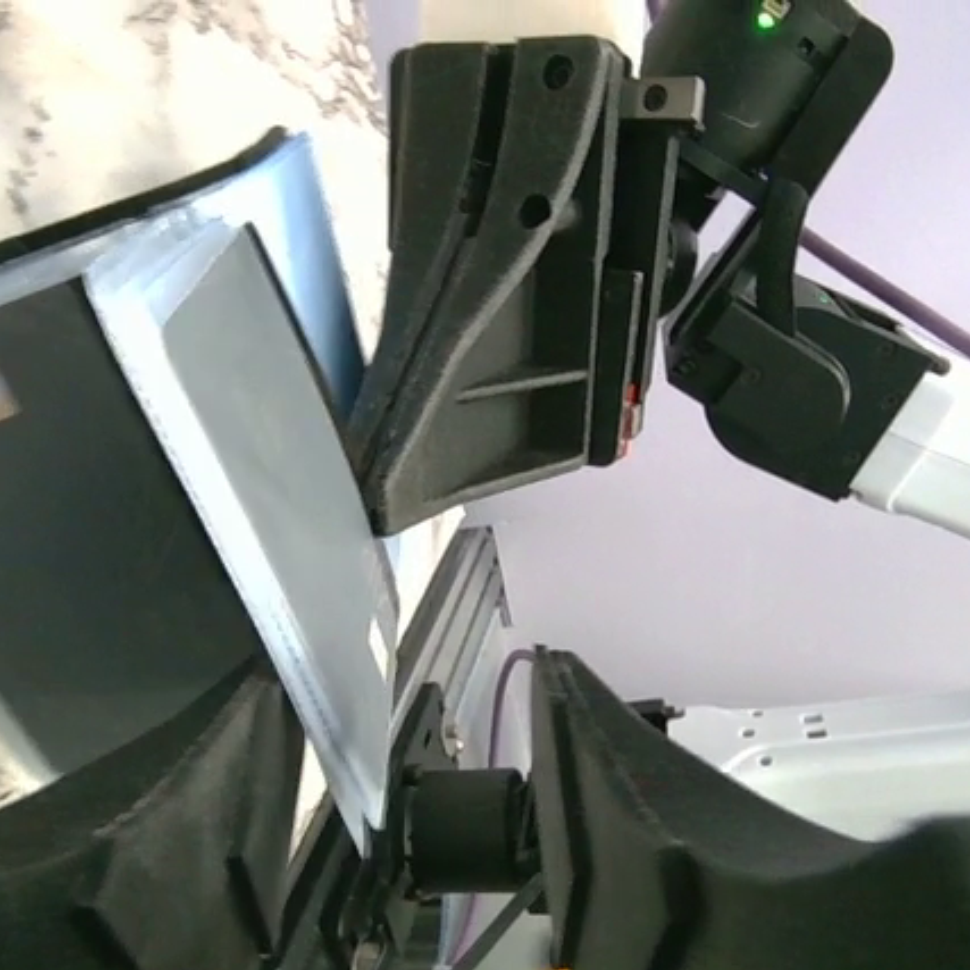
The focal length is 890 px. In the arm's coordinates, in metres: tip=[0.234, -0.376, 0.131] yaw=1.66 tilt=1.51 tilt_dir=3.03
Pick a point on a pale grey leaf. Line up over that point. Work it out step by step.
Pale grey leaf: pixel (269, 478)
Where the gripper would land: (348, 676)
Error right in the picture ≈ -0.033 m
Error up in the picture ≈ 0.019 m
Picture right, in the arm's axes = (cos(yaw), sin(yaw)) = (cos(1.66), sin(1.66)) = (-0.089, 0.996)
Picture up, in the arm's axes = (-sin(yaw), cos(yaw)) = (-0.996, -0.089)
Move = error right × picture right + error up × picture up = -0.033 × (-0.089, 0.996) + 0.019 × (-0.996, -0.089) = (-0.016, -0.035) m
Target = tip + move = (0.234, -0.376) + (-0.016, -0.035) = (0.218, -0.411) m
Length of the move = √((-0.016)² + (-0.035)²) = 0.038 m
Lined up to begin with (within 0.02 m)? 0.038 ≥ 0.02, so no
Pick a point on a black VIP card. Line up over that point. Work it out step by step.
Black VIP card: pixel (19, 523)
Where the gripper would land: (348, 676)
Error right in the picture ≈ -0.038 m
Error up in the picture ≈ 0.015 m
Picture right, in the arm's axes = (cos(yaw), sin(yaw)) = (cos(1.66), sin(1.66)) = (-0.089, 0.996)
Picture up, in the arm's axes = (-sin(yaw), cos(yaw)) = (-0.996, -0.089)
Move = error right × picture right + error up × picture up = -0.038 × (-0.089, 0.996) + 0.015 × (-0.996, -0.089) = (-0.012, -0.039) m
Target = tip + move = (0.234, -0.376) + (-0.012, -0.039) = (0.222, -0.415) m
Length of the move = √((-0.012)² + (-0.039)²) = 0.041 m
Lined up to begin with (within 0.02 m)? 0.041 ≥ 0.02, so no
